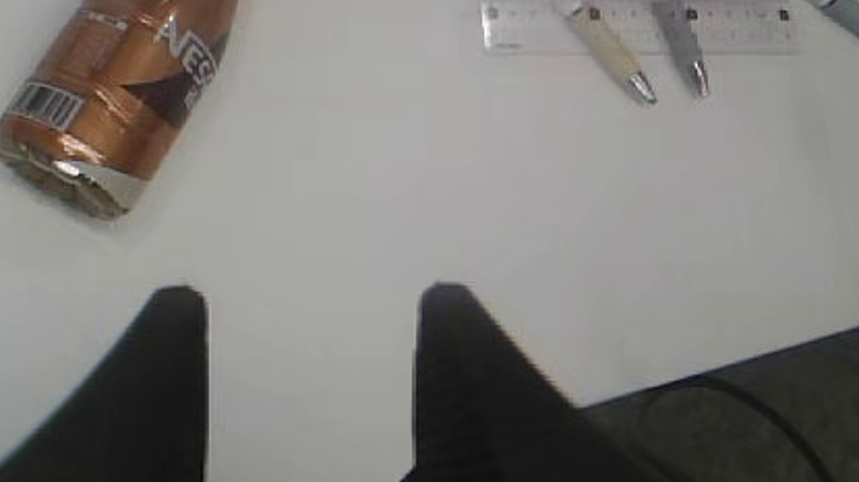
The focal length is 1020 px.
Taken left-right from the claw, the ruler is located 97 mm to the right.
In the gripper's forward direction, the gap from the tips to the ruler measures 339 mm.
